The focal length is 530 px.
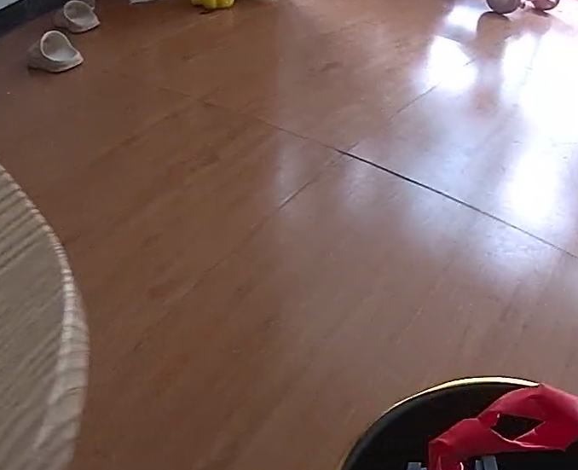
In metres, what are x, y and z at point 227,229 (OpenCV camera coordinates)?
(-0.099, -0.012, 0.841)

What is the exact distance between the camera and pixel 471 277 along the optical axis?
76.4 cm

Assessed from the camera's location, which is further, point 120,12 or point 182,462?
point 120,12

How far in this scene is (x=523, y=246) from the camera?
2.700ft

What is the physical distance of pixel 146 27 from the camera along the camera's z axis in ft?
5.12

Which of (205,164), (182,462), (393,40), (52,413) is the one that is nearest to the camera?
(52,413)

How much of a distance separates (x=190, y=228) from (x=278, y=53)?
720 mm

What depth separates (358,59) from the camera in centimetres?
135.7

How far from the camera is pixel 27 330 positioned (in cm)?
14.1

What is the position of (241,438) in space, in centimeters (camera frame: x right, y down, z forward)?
(-6.2, 22.7, 57.3)

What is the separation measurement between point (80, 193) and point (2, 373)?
862mm

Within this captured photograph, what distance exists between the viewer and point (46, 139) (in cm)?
108.0

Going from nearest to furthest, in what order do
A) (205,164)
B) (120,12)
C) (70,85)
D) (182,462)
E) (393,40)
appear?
(182,462), (205,164), (70,85), (393,40), (120,12)

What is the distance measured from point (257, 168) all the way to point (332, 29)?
2.536 feet

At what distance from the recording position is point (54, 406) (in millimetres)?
123

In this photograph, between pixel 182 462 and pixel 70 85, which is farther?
pixel 70 85

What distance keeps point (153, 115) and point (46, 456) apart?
3.566ft

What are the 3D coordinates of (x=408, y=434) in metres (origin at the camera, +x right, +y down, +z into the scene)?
(0.079, 0.135, 0.330)

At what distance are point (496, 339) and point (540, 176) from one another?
18.30 inches

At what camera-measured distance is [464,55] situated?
4.746 ft

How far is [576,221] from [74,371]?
37.71 inches

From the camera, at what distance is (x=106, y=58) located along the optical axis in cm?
139.3

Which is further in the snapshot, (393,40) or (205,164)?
(393,40)
